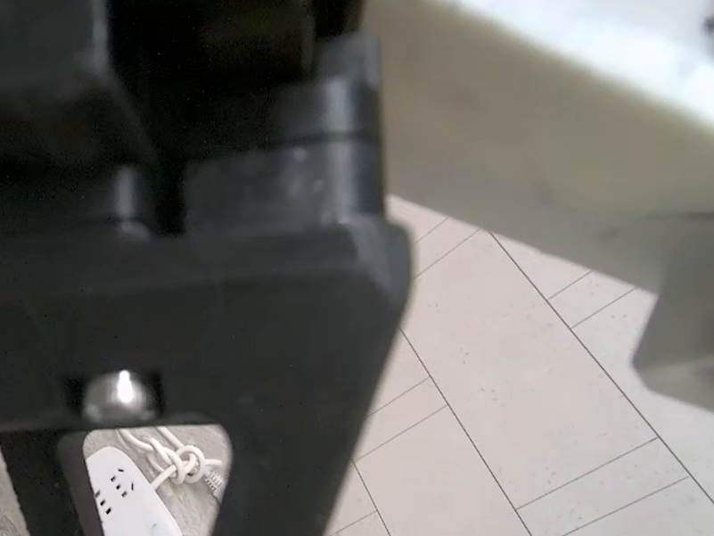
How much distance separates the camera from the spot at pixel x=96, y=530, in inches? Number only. 3.8
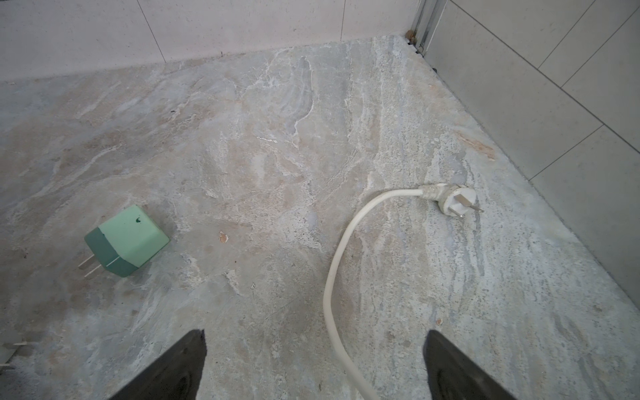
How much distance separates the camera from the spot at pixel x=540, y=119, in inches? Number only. 11.6
